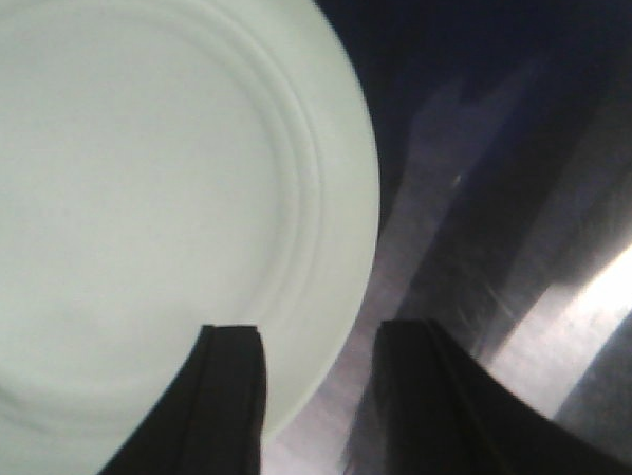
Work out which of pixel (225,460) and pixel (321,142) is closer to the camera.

Pixel (225,460)

